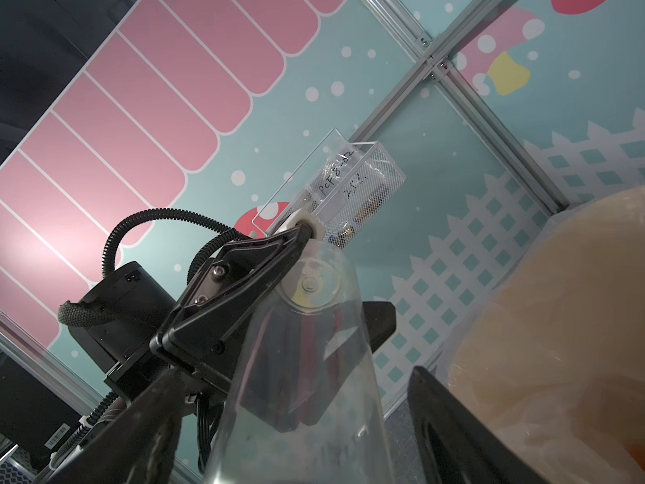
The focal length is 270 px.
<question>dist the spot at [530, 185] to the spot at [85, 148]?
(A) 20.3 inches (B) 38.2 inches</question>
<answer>(B) 38.2 inches</answer>
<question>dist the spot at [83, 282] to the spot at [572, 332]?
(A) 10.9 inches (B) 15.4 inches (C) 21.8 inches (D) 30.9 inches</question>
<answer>(D) 30.9 inches</answer>
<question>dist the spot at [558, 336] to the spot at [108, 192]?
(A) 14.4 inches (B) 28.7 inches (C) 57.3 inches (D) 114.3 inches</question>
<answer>(B) 28.7 inches</answer>
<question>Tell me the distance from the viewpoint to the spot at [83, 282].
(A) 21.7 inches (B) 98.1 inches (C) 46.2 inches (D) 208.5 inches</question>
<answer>(A) 21.7 inches</answer>
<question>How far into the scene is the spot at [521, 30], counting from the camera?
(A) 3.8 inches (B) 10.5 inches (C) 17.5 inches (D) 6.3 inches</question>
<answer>(C) 17.5 inches</answer>
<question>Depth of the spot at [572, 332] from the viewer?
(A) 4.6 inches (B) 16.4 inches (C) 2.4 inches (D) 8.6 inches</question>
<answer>(D) 8.6 inches</answer>
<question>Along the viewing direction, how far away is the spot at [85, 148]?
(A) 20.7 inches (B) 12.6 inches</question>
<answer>(A) 20.7 inches</answer>
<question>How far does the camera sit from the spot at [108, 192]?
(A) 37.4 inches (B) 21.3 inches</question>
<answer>(B) 21.3 inches</answer>
